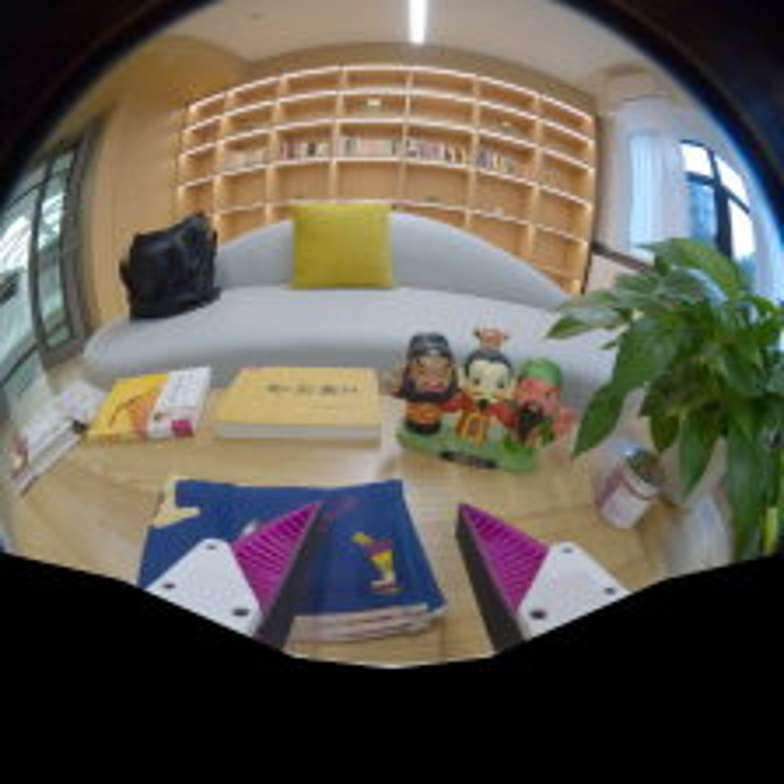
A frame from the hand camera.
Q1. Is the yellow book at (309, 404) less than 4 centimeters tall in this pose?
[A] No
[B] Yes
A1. B

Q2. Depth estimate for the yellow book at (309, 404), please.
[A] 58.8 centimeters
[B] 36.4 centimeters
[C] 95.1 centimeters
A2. B

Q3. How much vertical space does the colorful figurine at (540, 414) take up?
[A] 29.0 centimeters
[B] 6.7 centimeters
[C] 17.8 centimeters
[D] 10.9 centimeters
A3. D

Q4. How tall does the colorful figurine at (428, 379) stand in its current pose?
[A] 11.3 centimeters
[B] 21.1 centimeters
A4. A

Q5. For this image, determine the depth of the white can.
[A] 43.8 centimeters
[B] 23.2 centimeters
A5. B

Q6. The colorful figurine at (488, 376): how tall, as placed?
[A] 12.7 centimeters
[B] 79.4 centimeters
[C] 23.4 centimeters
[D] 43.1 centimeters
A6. A

